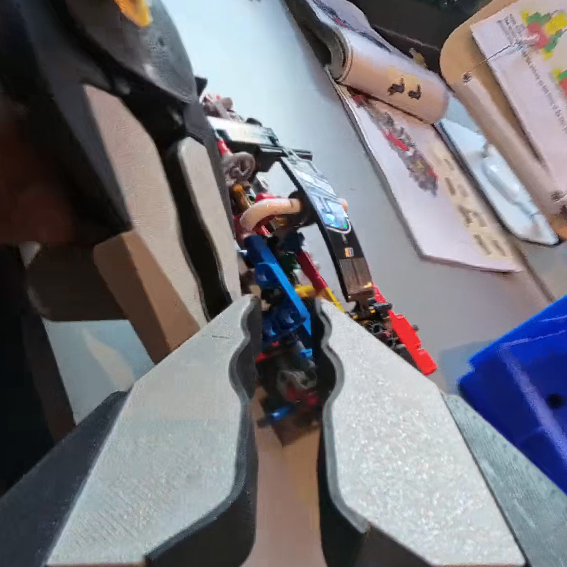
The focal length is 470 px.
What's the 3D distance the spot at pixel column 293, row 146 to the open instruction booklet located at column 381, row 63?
~8.9 inches
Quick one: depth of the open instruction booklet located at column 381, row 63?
~22.7 inches
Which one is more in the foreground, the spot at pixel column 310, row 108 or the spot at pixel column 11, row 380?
The spot at pixel column 11, row 380
